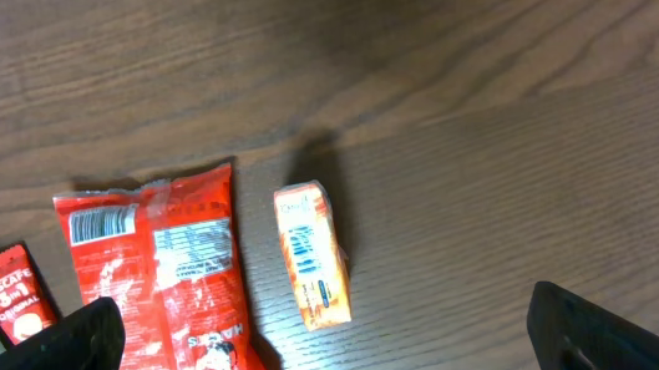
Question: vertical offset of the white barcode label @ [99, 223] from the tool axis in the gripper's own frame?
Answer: 5.1 cm down

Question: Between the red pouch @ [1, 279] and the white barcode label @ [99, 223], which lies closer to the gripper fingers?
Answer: The white barcode label

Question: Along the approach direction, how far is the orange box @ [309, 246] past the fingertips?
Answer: Approx. 10.3 cm

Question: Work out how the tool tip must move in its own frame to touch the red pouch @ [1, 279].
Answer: 20.2 cm to the left, then 9.5 cm down, then 13.4 cm forward

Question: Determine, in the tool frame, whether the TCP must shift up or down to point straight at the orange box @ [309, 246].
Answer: Down

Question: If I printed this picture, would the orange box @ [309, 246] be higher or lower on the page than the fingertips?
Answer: Higher

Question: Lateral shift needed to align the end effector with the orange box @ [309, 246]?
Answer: 0.4 cm to the left

